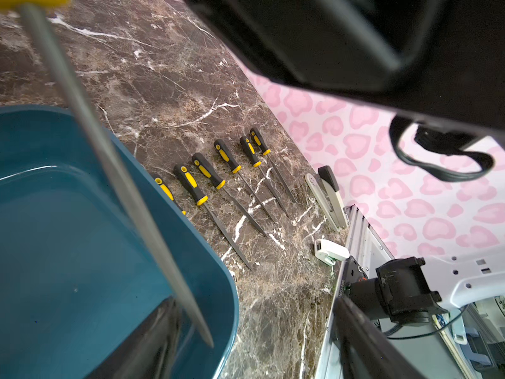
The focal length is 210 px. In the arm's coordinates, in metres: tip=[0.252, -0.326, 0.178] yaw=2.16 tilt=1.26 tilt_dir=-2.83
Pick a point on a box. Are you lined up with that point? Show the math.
Box: pixel (9, 147)
Where the gripper would land if it went straight down: (141, 342)
Offset right in the picture ≈ -0.144 m
Offset up in the picture ≈ 0.103 m
Picture right, in the arm's axes = (cos(yaw), sin(yaw)) = (cos(2.16), sin(2.16)) = (-0.556, 0.831)
Picture up, in the arm's axes = (-sin(yaw), cos(yaw)) = (-0.831, -0.556)
Move = offset right × picture right + offset up × picture up = -0.144 × (-0.556, 0.831) + 0.103 × (-0.831, -0.556) = (-0.006, -0.177) m
Goal = tip + move = (0.252, -0.326) + (-0.006, -0.177) = (0.246, -0.503) m
Length of the move = √((-0.006)² + (-0.177)²) = 0.177 m
Lined up (within 0.02 m)? 0.177 ≥ 0.02, so no
